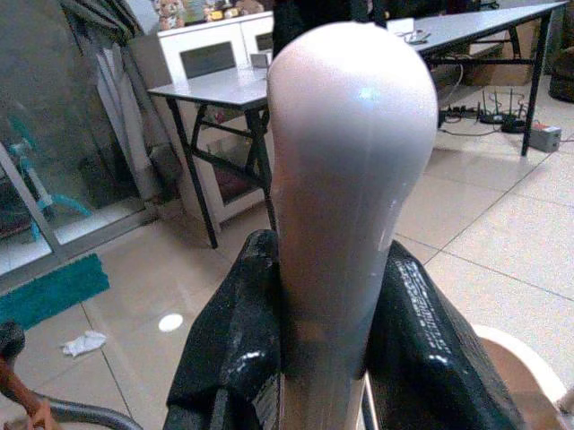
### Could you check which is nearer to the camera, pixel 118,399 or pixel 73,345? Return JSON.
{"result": "pixel 118,399"}

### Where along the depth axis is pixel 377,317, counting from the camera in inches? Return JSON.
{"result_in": 2.6}

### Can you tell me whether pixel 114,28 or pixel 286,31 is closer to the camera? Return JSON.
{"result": "pixel 286,31"}

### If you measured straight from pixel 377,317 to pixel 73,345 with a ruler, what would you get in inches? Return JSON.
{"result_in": 51.4}

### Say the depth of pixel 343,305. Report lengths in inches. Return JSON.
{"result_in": 2.4}

